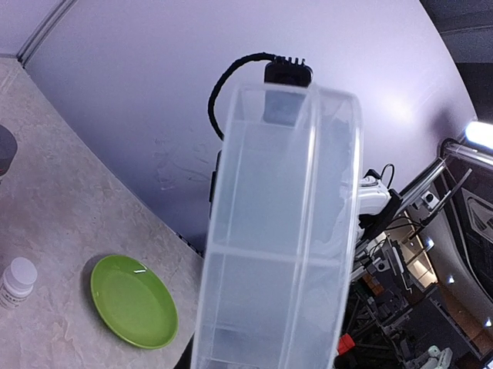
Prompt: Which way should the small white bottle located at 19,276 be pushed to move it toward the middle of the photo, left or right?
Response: right

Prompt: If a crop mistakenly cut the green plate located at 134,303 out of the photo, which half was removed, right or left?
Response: left

